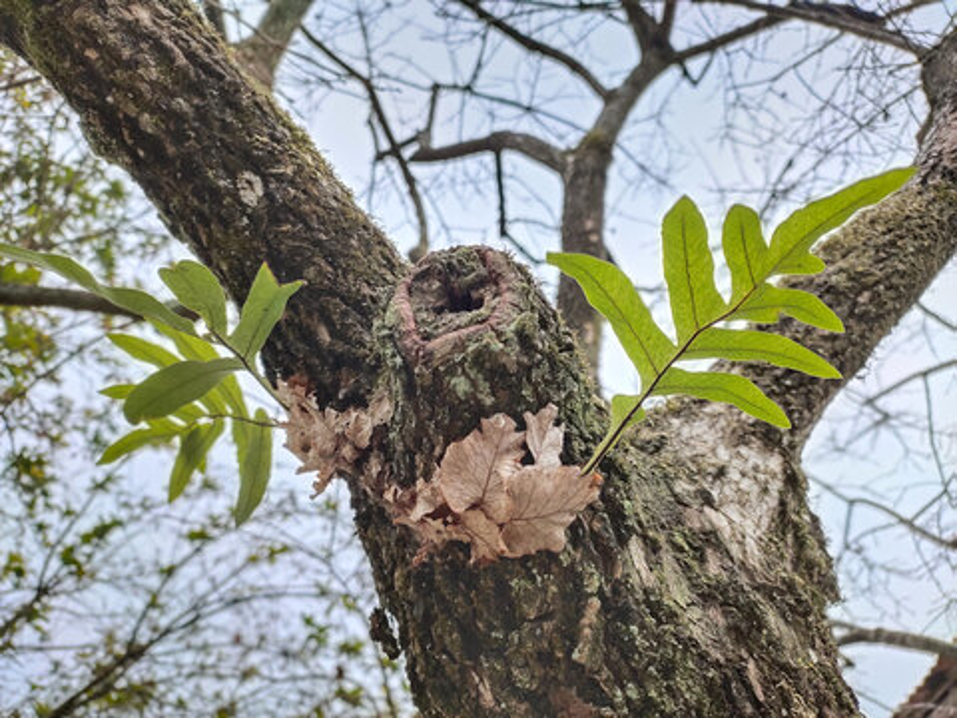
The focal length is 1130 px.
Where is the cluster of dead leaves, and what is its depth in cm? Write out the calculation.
Pixel: (499, 491)
Endpoints: (395, 521), (597, 475)
Apparent size = √((597 − 395)² + (521 − 475)²) = 207 px
True size ≈ 14.5 cm
Distance from the camera = focal length × true size ÷ apparent size = 1130 × 14.5 ÷ 207 = 79.2 cm
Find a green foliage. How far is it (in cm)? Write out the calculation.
Pixel: (716, 310)
Endpoints: (585, 469), (908, 174)
Apparent size = √((908 − 585)² + (469 − 174)²) = 437 px
True size ≈ 32.5 cm
Distance from the camera = focal length × true size ÷ apparent size = 1130 × 32.5 ÷ 437 = 84.0 cm
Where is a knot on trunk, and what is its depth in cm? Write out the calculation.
Pixel: (471, 354)
Endpoints: (393, 465), (527, 272)
Apparent size = √((527 − 393)² + (465 − 272)²) = 235 px
True size ≈ 17.3 cm
Distance from the camera = focal length × true size ÷ apparent size = 1130 × 17.3 ÷ 235 = 83.2 cm
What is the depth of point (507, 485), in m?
0.788
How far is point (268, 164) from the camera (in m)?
1.023
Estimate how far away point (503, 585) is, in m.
0.812
